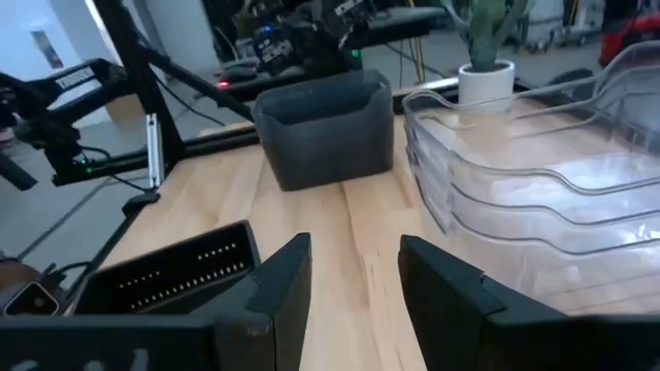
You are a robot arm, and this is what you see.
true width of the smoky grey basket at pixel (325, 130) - 18.4 cm
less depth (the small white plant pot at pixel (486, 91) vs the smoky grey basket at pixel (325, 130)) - the smoky grey basket
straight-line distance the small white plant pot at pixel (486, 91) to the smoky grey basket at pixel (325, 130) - 31.7 cm
